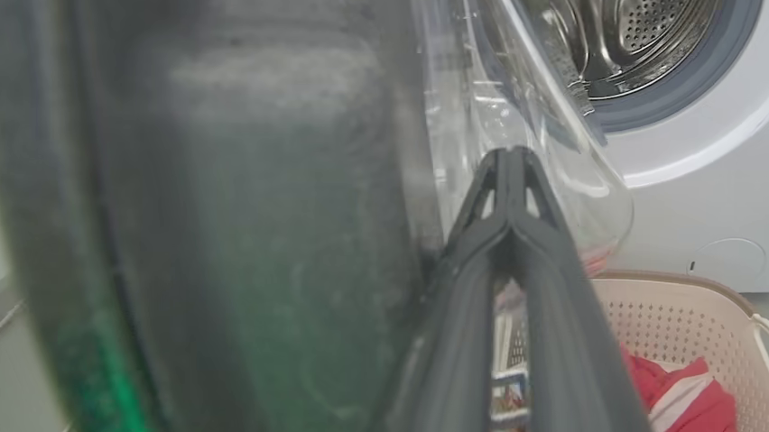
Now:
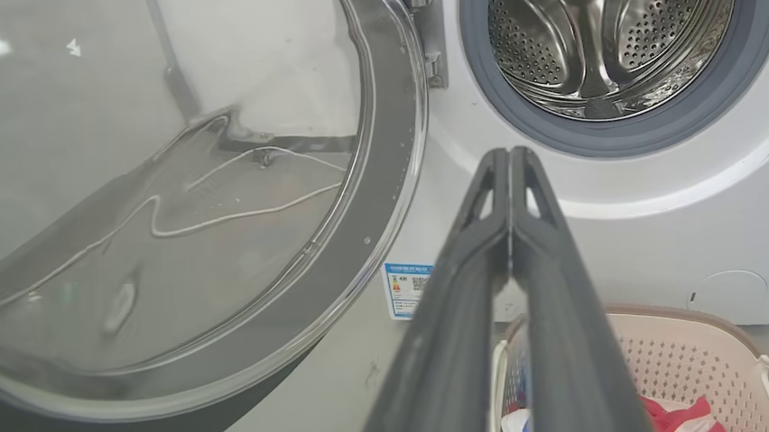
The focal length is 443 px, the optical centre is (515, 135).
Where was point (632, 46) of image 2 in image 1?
[633, 29]
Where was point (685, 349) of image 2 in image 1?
[683, 312]
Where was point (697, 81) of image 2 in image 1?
[690, 57]
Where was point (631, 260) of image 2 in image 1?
[631, 230]
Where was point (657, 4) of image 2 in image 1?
out of view
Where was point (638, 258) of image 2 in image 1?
[638, 228]
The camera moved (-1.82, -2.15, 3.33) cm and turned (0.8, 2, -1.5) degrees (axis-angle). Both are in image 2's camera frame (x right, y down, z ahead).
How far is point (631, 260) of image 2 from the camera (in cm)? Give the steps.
Same point in image 1: (631, 230)
Lens distortion: small
Without the rotation = (631, 230) rotated by (-0.8, -2, 1.5) degrees = (612, 238)
Parallax in y = 238 − 260 = -22 px
Pixels from centre = 238 − 135 = 103 px
Depth = (focal length × move down − pixels from centre × move ahead) ÷ parallax = (443 × (-2.15) − 103 × 3.33) ÷ (-22) = (-952.45 − 342.99) ÷ (-22) = -1295.44 ÷ (-22) = 58.9 cm
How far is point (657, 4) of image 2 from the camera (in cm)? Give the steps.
Same point in image 1: out of view, so can't triangulate
Estimated depth ≈ 81.0 cm
